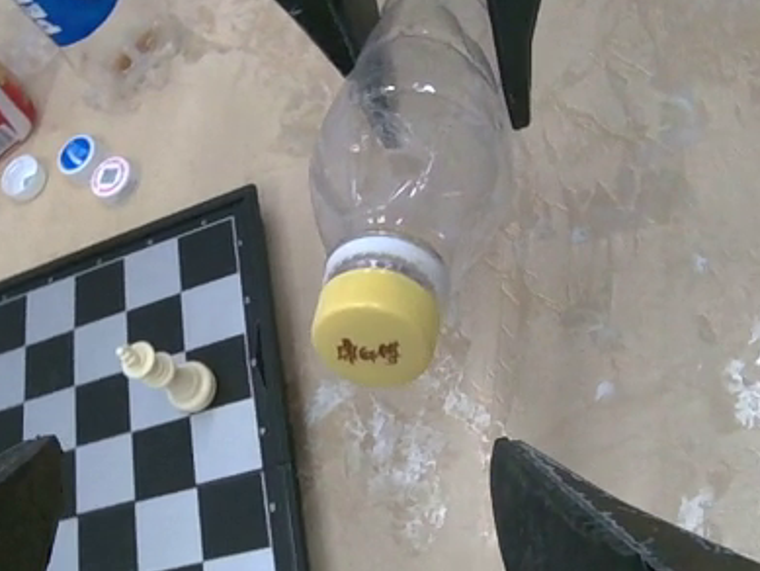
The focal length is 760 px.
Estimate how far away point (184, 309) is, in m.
0.408
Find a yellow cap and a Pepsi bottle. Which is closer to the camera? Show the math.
Yellow cap: at (378, 319), depth ≈ 17.2 cm
Pepsi bottle: at (100, 10), depth ≈ 44.3 cm
Compare the depths: 17.2 < 44.3
Closer to the camera: yellow cap
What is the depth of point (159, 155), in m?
0.484
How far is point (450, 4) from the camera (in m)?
0.234
